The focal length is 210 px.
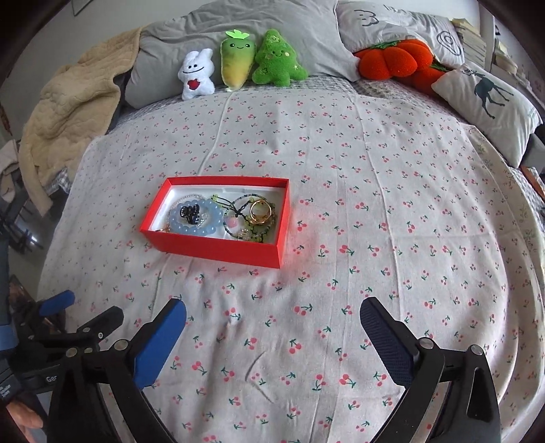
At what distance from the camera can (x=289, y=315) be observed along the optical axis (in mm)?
211

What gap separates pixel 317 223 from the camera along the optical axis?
271mm

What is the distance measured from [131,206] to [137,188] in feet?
0.15

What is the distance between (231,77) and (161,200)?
48.3cm

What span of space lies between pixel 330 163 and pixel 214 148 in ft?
0.74

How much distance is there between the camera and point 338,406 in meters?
0.15

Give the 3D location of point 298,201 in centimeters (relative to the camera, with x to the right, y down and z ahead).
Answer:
(3.5, -5.4, 29.2)

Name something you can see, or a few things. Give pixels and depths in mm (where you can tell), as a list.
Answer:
- red box (218, 250): 231 mm
- blue bead bracelet (199, 222)

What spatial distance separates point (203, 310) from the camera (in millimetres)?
226

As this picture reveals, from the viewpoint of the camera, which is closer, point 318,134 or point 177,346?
point 177,346

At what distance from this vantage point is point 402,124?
1.133 feet

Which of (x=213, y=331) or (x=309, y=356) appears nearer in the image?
(x=309, y=356)

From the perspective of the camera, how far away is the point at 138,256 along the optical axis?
263 mm

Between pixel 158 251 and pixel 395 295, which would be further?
pixel 158 251

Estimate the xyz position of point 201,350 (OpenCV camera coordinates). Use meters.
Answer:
(-0.079, 0.122, 0.197)

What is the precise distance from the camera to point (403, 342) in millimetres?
63

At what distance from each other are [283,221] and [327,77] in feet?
2.24

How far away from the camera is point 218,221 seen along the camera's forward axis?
238 mm
